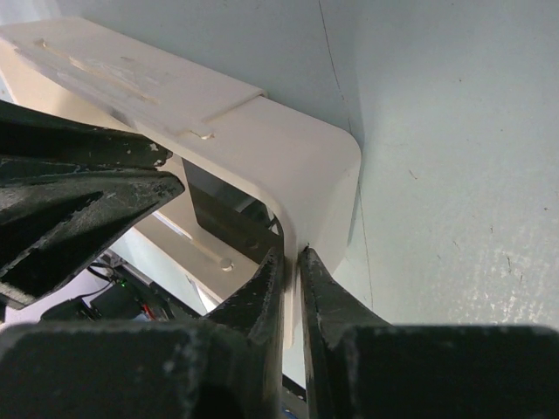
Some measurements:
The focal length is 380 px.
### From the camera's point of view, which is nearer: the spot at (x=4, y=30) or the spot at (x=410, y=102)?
The spot at (x=410, y=102).

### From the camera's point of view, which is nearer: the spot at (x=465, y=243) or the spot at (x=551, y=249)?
The spot at (x=551, y=249).

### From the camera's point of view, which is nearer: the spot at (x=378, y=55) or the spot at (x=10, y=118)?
The spot at (x=378, y=55).

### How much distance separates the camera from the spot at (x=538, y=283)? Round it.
14 cm.

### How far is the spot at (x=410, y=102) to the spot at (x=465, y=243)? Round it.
6 cm.

